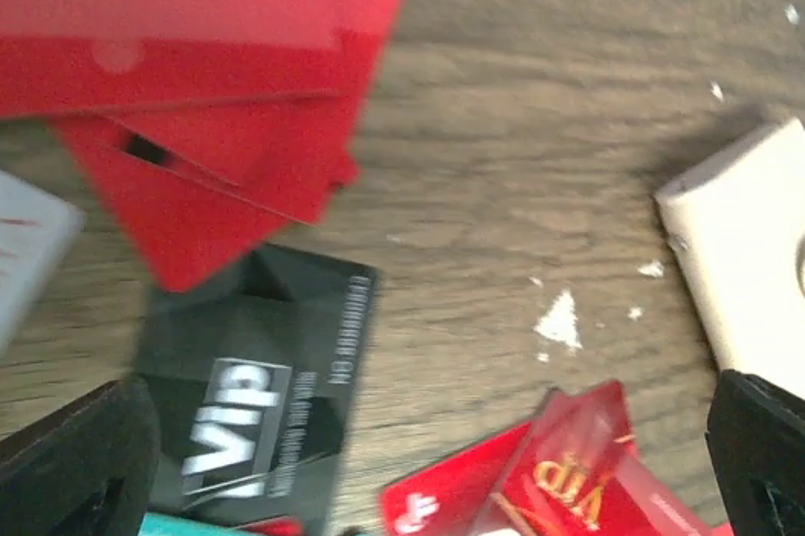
1. Would it be a mistake to describe the black card at (248, 358) as being to the left of the red card at (431, 506) in this photo?
No.
2. Would a person facing the camera need to reach to their right to get the black card at (248, 358)?
Yes.
3. Rotate the picture 90 degrees anticlockwise: which edge, top or bottom, is the card holder at (770, 258) now closer to?
Top.
